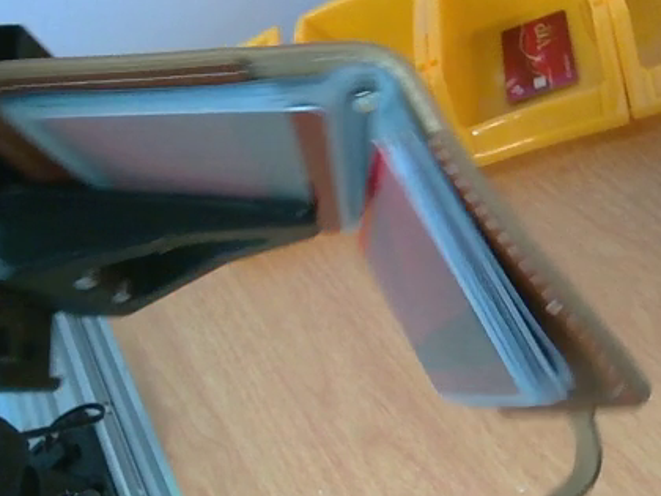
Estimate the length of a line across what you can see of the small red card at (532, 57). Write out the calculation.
Real span ≈ 5.4 cm
Endpoints: (503, 63), (572, 51)
Apparent span = √((572 − 503)² + (63 − 51)²) = 70 px
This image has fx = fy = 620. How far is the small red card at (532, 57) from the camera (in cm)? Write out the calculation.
Distance = focal length × real span ÷ apparent span = 620 × 5.4 ÷ 70 = 47.8 cm
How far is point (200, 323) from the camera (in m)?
0.542
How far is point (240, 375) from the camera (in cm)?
49.5
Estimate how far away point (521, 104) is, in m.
0.476
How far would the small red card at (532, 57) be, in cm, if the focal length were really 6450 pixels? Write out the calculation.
Distance = focal length × real span ÷ apparent span = 6450 × 5.4 ÷ 70 = 497.6 cm
